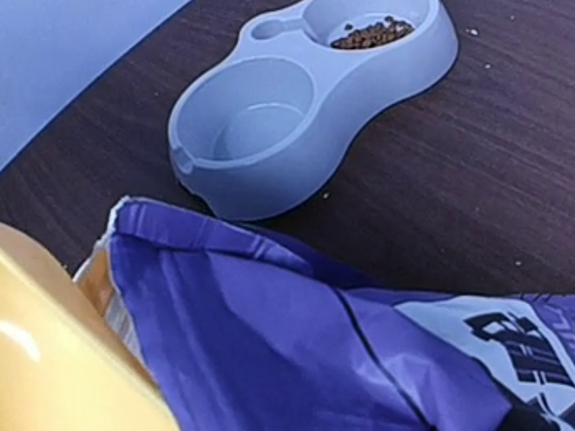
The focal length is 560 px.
what depth is the purple bag at 331,416 at
(Unit: centimetres) ~8.5 centimetres.
From the viewpoint of this shot, is the spot at pixel 68,233 under 100 centimetres away? Yes.
Camera distance of the spot at pixel 331,113 in centimetres? ~44.8 centimetres.
Quick one: depth of the spot at pixel 318,326 in centimetres? ~10.4 centimetres.
How far is the spot at pixel 380,147 from me, looking through this camera in centimetres? ~46.4 centimetres.
Who is nearer to the camera, the spot at pixel 283,367 or the spot at pixel 334,245? The spot at pixel 283,367.
Let me check the distance from the spot at pixel 334,245 to the purple bag at 331,416. (Unit: centimetres) ~33.9 centimetres.
